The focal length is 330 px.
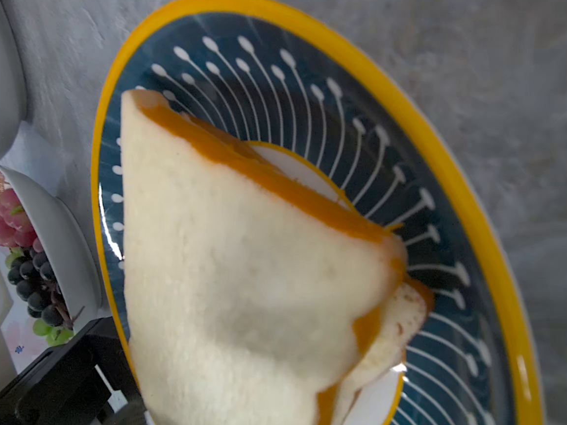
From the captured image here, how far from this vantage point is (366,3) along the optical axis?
0.095 metres

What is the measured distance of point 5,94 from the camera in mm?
310

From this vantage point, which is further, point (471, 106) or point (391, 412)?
point (391, 412)

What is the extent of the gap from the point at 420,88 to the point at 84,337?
0.233 meters

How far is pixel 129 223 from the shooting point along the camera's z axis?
0.133 meters

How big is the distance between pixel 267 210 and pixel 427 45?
0.195ft

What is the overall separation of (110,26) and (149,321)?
15.6 centimetres

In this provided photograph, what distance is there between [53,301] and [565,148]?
0.379 m

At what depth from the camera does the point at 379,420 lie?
11.6cm

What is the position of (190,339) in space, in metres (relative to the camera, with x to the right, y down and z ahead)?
(-0.035, 0.045, 0.126)

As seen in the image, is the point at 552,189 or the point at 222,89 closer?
the point at 552,189

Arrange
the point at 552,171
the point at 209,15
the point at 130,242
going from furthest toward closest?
the point at 130,242 → the point at 209,15 → the point at 552,171

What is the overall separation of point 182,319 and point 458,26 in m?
0.126

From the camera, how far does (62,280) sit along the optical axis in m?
0.298

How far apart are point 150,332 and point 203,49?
0.362 feet

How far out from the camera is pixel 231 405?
119 mm

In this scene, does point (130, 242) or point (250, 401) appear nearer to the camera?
point (250, 401)

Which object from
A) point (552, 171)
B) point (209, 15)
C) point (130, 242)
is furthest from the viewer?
point (130, 242)

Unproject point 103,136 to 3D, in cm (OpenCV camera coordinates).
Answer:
(-7.5, -2.9, 14.7)

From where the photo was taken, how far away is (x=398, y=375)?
0.107 metres

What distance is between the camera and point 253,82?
0.336ft

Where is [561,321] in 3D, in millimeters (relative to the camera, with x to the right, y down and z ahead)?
(75, 28, 81)

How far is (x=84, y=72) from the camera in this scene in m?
0.238
